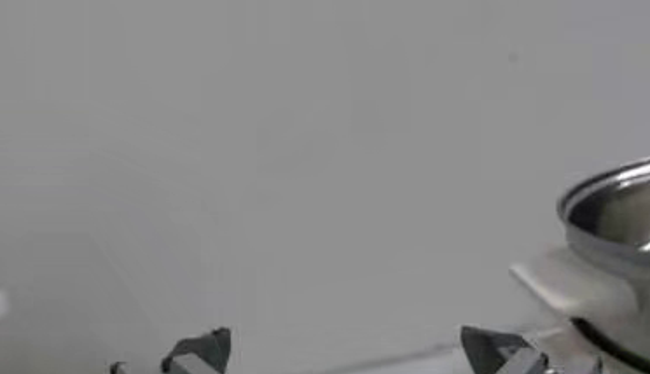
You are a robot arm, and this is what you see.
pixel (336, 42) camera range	62.5 centimetres
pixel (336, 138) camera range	64.3 centimetres
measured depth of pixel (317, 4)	61.7 centimetres
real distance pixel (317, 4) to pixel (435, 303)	36.8 centimetres
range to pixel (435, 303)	68.4 centimetres
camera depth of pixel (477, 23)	62.8 centimetres
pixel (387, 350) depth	69.2 centimetres
